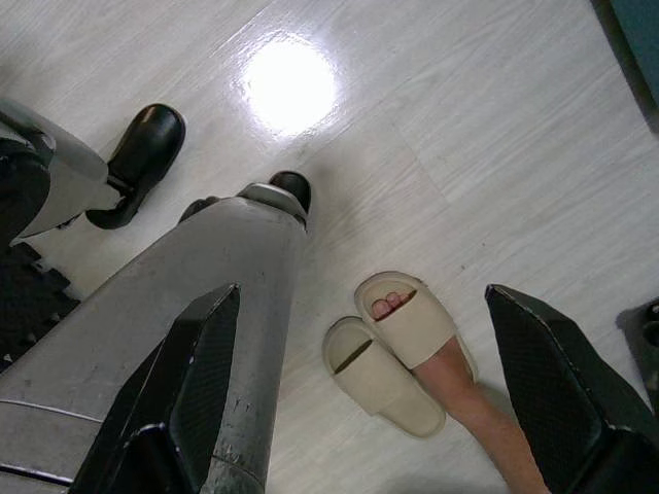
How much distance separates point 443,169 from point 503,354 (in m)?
0.52

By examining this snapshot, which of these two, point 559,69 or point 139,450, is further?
point 559,69

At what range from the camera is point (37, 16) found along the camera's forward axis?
1.743ft

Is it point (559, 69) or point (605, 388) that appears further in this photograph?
point (559, 69)

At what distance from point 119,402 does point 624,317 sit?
30.10 inches

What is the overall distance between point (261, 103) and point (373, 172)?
179 millimetres

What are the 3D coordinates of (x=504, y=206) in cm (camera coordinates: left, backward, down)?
(-25.9, -60.7, -5.7)

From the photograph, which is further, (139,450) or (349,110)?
(349,110)

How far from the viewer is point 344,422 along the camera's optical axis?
2.224 ft

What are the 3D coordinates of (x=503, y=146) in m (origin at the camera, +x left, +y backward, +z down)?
(-0.252, -0.595, -0.141)

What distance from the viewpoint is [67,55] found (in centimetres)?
54.5

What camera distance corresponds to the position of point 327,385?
0.66 m

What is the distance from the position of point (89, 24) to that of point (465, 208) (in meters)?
0.56

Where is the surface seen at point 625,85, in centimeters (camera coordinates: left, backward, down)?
(-41.1, -57.1, -21.9)

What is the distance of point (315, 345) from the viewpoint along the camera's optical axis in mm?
644

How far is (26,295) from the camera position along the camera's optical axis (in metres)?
0.61

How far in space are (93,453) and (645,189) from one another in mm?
744

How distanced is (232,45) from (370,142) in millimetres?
222

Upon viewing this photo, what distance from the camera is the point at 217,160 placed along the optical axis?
0.59 m

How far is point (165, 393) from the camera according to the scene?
0.234 feet

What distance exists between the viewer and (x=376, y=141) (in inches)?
22.88
